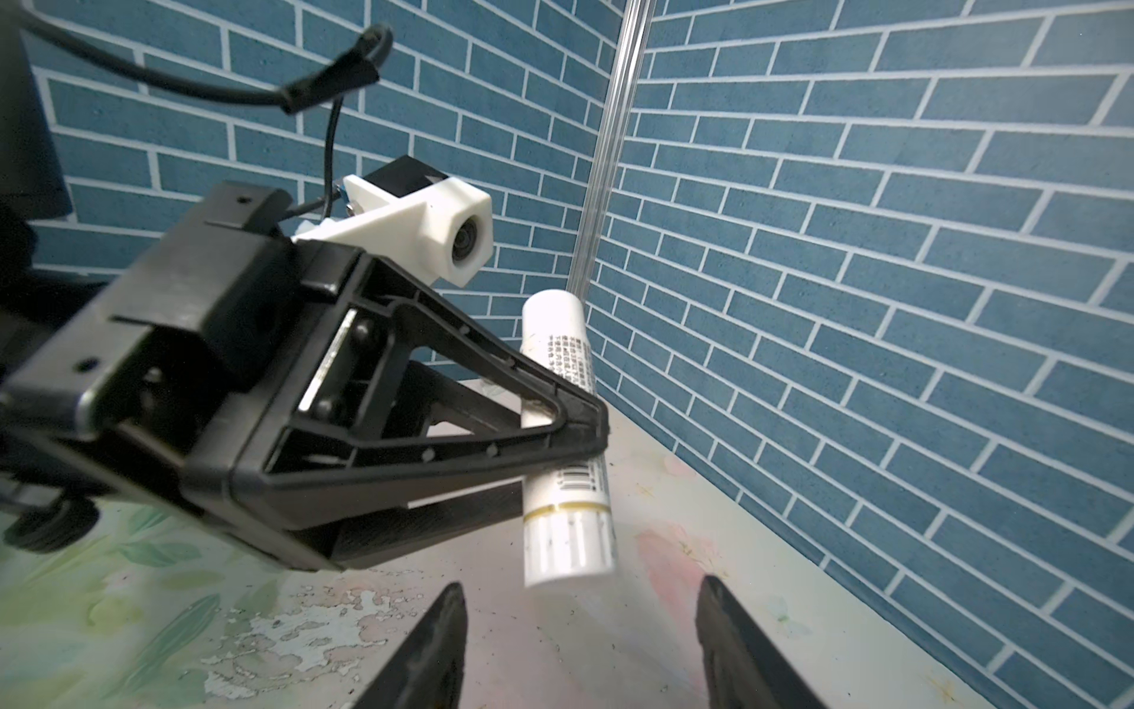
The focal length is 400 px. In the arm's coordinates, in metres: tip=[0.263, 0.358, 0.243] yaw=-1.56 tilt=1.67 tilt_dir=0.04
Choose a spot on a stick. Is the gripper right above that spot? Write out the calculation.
Stick: pixel (561, 368)
Going straight down, the gripper lands at: (572, 600)
Offset right in the picture ≈ -0.011 m
Offset up in the picture ≈ 0.049 m
Picture right, in the arm's axes = (cos(yaw), sin(yaw)) = (cos(-1.56), sin(-1.56)) = (0.011, -1.000)
Picture up, in the arm's axes = (-sin(yaw), cos(yaw)) = (1.000, 0.011)
Move = offset right × picture right + offset up × picture up = -0.011 × (0.011, -1.000) + 0.049 × (1.000, 0.011) = (0.049, 0.012) m
Goal = tip + move = (0.263, 0.358) + (0.049, 0.012) = (0.312, 0.370) m
Length of the move = √(0.049² + 0.012²) = 0.050 m
Lined up (within 0.02 m)? 0.050 ≥ 0.02, so no
